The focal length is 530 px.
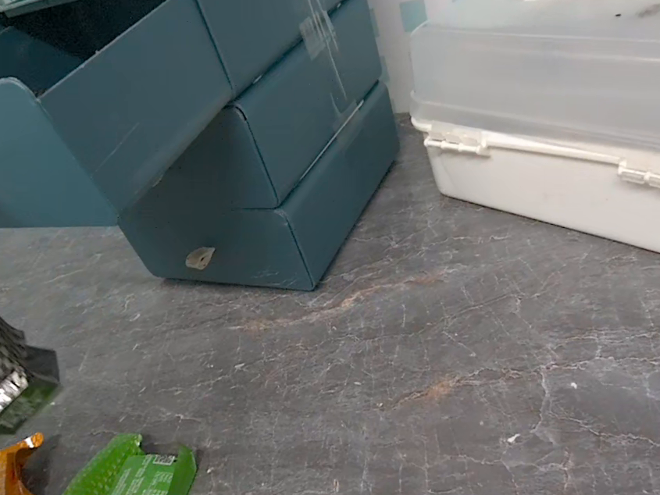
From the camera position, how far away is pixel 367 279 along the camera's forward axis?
41.9 centimetres

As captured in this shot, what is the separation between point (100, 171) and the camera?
254mm

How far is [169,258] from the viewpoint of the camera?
19.00 inches

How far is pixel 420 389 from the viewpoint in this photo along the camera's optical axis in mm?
318

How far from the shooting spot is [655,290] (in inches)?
12.43

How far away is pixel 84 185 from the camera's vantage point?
25.4 cm

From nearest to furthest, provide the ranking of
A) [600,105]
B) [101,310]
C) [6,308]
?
1. [600,105]
2. [101,310]
3. [6,308]

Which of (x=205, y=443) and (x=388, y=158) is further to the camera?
(x=388, y=158)

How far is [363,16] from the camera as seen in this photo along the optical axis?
47.4 cm

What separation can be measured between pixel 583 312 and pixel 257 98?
0.247 metres

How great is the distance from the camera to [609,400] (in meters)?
0.269

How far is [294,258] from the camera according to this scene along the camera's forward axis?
1.338ft

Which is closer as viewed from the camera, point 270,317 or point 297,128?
point 297,128

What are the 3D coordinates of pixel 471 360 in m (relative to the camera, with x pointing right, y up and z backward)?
(0.091, -0.067, -0.322)

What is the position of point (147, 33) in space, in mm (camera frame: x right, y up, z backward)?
(-89, 97, -282)

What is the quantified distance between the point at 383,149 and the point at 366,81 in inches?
2.46

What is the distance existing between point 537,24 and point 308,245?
21.3cm

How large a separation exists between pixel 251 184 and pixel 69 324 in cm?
25.5

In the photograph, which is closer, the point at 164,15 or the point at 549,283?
the point at 164,15

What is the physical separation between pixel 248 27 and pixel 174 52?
68 mm

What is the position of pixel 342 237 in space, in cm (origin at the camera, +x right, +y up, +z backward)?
(1.3, 0.6, -45.2)

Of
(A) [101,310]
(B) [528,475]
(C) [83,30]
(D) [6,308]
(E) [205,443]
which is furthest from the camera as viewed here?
(D) [6,308]

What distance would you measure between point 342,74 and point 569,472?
12.86 inches
